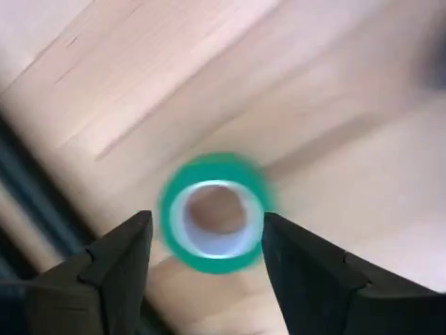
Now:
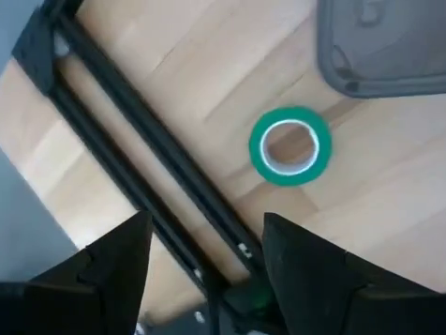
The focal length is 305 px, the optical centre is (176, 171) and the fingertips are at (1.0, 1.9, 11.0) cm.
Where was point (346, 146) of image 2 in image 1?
[299, 217]
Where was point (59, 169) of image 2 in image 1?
out of view
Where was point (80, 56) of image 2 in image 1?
out of view
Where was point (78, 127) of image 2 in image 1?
out of view
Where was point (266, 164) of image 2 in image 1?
[182, 240]
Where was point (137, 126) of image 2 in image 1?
out of view
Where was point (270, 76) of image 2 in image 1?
[195, 107]
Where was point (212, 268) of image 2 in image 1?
out of view
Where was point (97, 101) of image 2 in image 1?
out of view
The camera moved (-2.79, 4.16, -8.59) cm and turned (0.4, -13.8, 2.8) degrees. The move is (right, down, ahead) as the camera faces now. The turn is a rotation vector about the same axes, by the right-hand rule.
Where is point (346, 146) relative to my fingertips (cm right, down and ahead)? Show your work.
Same point in image 1: (299, 217)
Lens distortion: small
Corrected for the turn = (299, 217) rotated by (-0.4, 13.8, -2.8) degrees = (399, 217)
Disparity in y = 217 - 146 = 71 px
Pixels from centre = 217 - 171 = 46 px
Depth = (focal length * move down - pixels from centre * move ahead) / disparity = (305 * 4.16 - 46 * (-8.59)) / 71 = (1268.8 - (-395.14)) / 71 = 1663.94 / 71 = 23.4 cm
Right of the camera = (x - centre x) * depth / focal length = (346 - 176) * 23.4 / 305 = 13.0 cm
Down from the camera = (y - centre y) * depth / focal length = (146 - 171) * 23.4 / 305 = -1.9 cm
From the fingertips = (right, down, depth) - fingertips = (13.0, -1.9, 23.4) - (1.0, 1.9, 11.0) = (12.0, -3.8, 12.4) cm
Between the fingers? no
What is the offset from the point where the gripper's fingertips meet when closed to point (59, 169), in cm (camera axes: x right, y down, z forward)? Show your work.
Same point in image 1: out of view, so can't triangulate
Depth ~ 33.0 cm
Right of the camera ~ -12.8 cm
Down from the camera ~ -0.3 cm
From the fingertips = (right, down, depth) - fingertips = (-12.8, -0.3, 33.0) - (1.0, 1.9, 11.0) = (-13.8, -2.2, 22.0) cm
Between the fingers? no
